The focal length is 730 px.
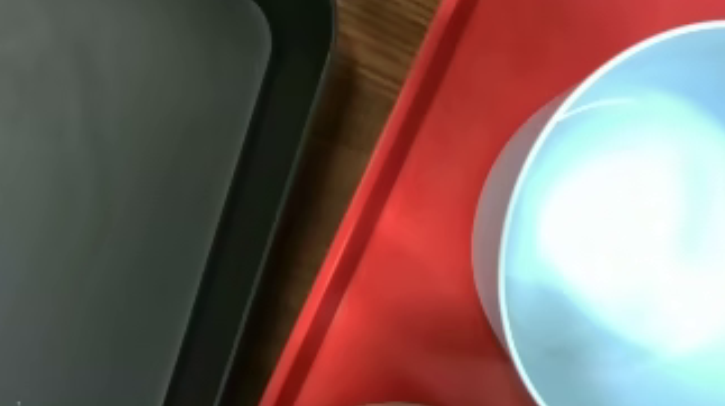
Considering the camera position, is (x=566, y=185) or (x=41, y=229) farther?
(x=566, y=185)

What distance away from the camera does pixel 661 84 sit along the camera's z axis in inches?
9.25

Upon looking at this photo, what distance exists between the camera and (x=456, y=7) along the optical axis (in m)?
0.218

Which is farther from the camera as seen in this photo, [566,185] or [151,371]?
[566,185]

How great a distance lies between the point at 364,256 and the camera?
0.749ft

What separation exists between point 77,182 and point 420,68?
10.4cm

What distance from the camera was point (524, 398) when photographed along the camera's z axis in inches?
9.69

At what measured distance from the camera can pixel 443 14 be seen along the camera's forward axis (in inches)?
8.45

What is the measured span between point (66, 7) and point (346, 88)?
84 millimetres

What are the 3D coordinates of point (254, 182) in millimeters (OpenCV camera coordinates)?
(-31, -6, 207)

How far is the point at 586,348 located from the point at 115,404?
0.503ft

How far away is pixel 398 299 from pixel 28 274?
11.3cm

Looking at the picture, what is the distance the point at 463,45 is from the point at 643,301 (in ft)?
0.340

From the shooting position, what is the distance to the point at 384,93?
0.227 metres

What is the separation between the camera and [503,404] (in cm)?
24.4

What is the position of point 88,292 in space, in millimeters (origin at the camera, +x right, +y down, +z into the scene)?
(-82, 27, 209)

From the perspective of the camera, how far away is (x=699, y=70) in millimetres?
222

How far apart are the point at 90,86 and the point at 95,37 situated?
1.4 cm

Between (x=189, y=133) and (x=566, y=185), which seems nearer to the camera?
(x=189, y=133)

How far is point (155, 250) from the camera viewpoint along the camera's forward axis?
213mm

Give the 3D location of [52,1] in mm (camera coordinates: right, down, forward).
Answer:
(-87, -57, 201)
